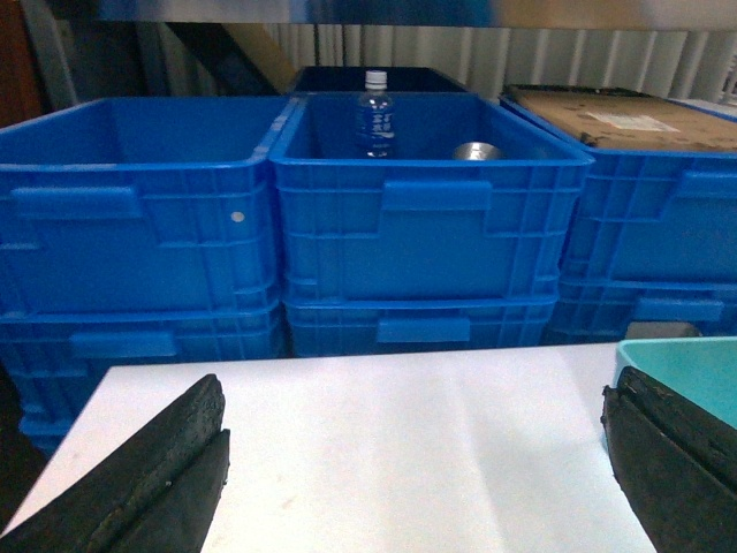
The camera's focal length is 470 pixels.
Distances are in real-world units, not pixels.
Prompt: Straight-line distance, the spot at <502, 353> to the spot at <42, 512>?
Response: As the crow flies, the spot at <502, 353> to the spot at <42, 512> is 49 cm.

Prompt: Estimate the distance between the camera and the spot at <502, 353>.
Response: The depth of the spot at <502, 353> is 52 cm.

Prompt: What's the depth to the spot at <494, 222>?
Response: The photo places the spot at <494, 222> at a depth of 47 cm.

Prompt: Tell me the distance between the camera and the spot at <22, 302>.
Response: The distance between the lens and the spot at <22, 302> is 46 cm.

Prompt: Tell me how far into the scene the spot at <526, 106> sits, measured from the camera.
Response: The estimated depth of the spot at <526, 106> from the camera is 73 cm.

